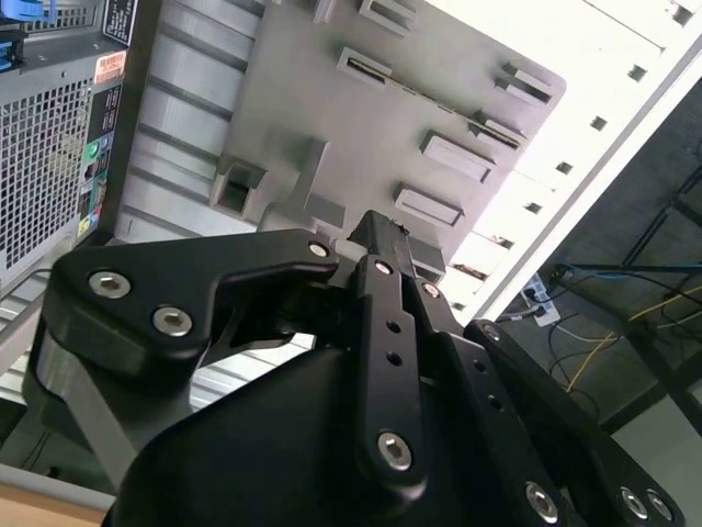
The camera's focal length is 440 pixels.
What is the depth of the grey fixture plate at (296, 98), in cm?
32.2
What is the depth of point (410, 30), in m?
0.292
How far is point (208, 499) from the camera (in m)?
0.054
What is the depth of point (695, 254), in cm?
124.2
